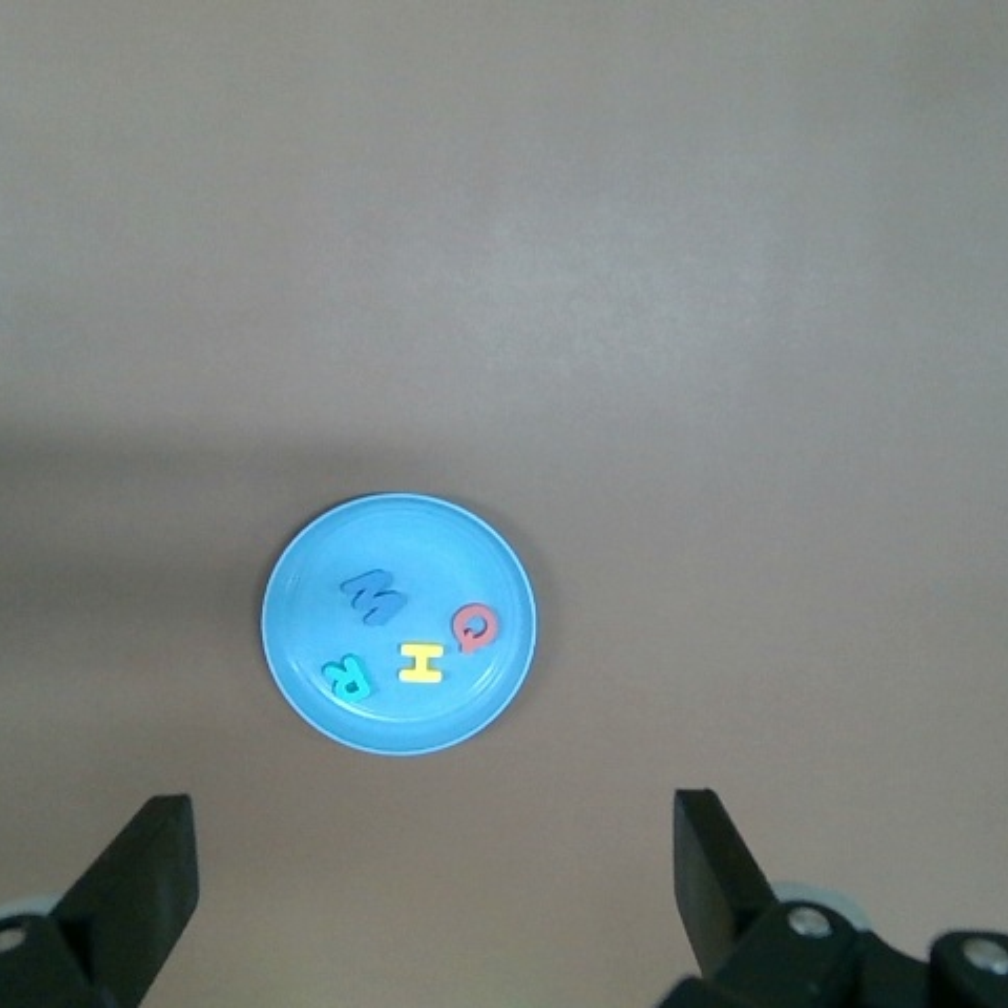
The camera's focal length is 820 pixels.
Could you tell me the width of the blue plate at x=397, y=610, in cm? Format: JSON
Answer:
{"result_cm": 19.6}
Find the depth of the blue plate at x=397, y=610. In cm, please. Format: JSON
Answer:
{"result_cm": 60.3}
